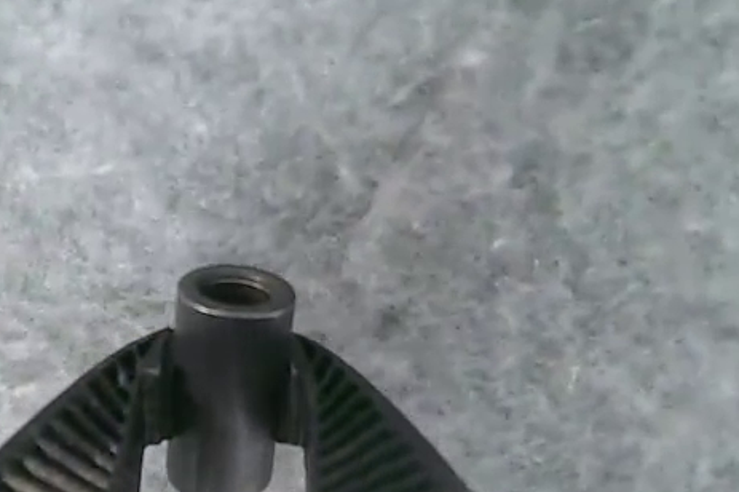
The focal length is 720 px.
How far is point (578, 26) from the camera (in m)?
0.130
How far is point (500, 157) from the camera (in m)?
0.135
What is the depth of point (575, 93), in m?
0.133
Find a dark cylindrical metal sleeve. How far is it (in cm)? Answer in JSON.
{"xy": [233, 310], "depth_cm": 10.9}
